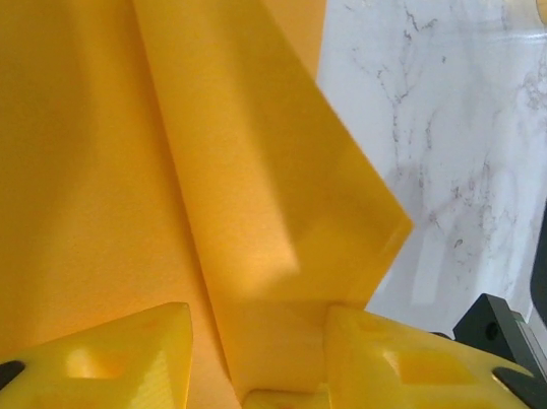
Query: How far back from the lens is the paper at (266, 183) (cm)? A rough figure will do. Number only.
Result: 9
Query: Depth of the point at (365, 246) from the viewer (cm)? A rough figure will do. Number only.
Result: 10
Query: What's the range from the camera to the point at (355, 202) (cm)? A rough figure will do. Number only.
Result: 10
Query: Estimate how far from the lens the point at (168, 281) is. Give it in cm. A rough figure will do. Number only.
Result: 10
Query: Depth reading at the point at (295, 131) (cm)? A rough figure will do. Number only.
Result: 9
